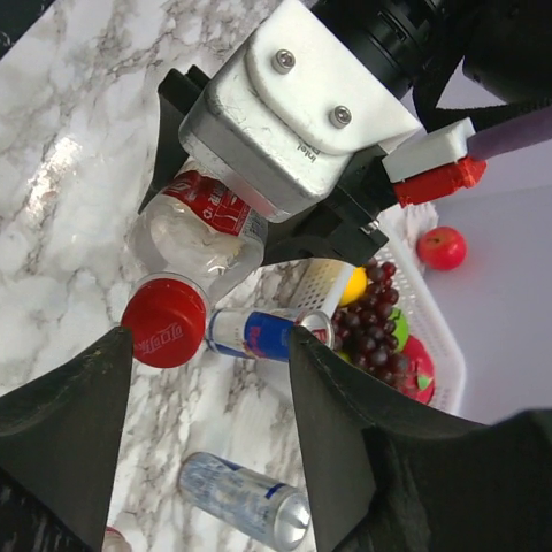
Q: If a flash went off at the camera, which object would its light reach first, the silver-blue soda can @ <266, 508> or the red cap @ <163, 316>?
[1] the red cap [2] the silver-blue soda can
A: [1] the red cap
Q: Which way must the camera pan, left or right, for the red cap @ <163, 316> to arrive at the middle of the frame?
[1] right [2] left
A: [2] left
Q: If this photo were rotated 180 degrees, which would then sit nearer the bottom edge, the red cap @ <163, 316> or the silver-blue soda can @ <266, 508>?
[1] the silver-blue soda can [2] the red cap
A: [2] the red cap
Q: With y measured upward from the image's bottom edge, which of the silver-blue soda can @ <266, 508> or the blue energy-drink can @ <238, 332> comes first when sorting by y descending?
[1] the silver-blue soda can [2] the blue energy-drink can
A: [2] the blue energy-drink can
